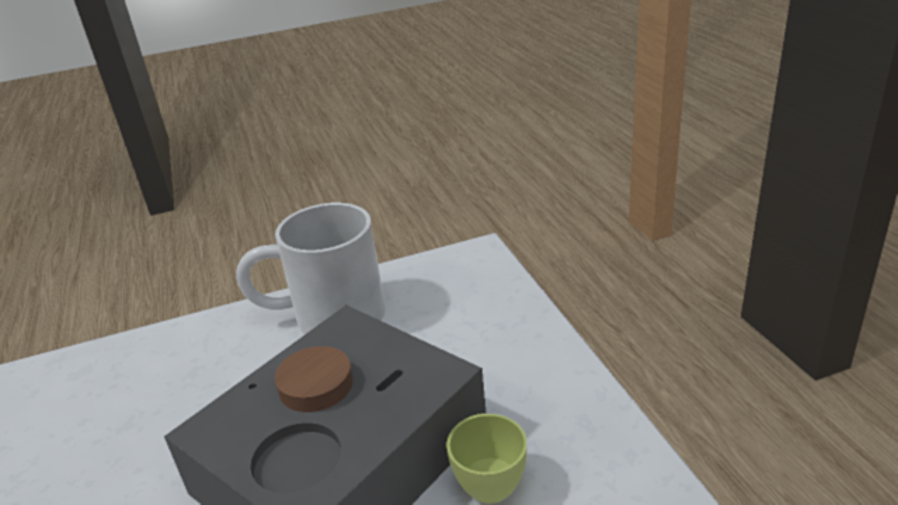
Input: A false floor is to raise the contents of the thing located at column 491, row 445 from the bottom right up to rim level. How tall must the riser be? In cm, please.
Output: 3
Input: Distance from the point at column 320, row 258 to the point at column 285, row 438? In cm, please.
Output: 14
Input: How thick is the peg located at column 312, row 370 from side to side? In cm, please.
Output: 5
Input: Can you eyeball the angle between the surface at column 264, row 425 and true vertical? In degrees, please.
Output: 90
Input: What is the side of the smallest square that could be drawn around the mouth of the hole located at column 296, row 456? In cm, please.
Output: 5
